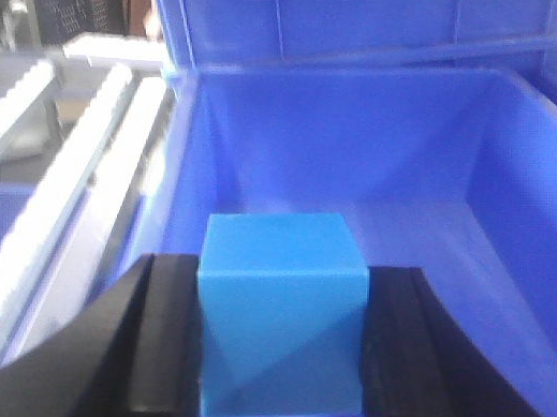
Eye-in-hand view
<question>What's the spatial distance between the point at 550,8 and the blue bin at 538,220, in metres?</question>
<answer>0.236</answer>
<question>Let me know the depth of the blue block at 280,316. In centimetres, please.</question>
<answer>11.0</answer>
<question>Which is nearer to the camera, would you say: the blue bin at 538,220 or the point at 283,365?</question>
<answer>point at 283,365</answer>
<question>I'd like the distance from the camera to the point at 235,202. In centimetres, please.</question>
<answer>63.2</answer>
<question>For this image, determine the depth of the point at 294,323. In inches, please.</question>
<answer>4.4</answer>
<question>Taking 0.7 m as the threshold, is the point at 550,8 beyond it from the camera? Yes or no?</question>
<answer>No</answer>
